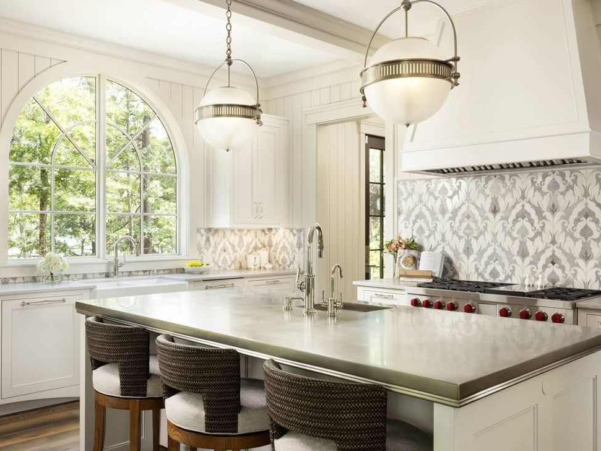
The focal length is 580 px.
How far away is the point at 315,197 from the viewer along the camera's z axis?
6.40 metres

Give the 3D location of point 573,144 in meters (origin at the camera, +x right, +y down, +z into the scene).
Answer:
(1.74, -0.51, 3.77)

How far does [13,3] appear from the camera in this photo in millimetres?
4318

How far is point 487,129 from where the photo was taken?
423 cm

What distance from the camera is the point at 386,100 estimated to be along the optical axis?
2298 millimetres

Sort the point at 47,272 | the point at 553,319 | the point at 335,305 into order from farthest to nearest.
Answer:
the point at 47,272, the point at 553,319, the point at 335,305

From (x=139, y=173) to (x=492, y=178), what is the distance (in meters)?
3.35

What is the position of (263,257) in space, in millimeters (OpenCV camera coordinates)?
(-429, 366, 6574)

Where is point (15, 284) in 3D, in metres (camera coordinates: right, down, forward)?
(-2.35, 0.48, 4.62)

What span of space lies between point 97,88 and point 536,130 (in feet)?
12.7

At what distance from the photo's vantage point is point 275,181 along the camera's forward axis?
6.52 m

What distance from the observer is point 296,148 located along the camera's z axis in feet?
21.6

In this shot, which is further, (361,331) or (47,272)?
(47,272)

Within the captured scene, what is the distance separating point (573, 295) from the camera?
12.8 feet

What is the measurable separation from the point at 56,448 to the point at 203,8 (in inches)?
121

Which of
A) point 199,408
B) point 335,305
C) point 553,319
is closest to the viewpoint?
point 199,408

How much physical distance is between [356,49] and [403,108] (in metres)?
2.92

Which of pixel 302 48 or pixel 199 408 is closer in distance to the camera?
pixel 199 408

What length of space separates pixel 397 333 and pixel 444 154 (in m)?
2.42

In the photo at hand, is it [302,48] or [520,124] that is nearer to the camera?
[520,124]

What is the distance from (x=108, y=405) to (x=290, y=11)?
124 inches

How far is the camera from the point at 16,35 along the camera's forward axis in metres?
4.77

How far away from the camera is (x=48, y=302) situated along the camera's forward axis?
4.38m
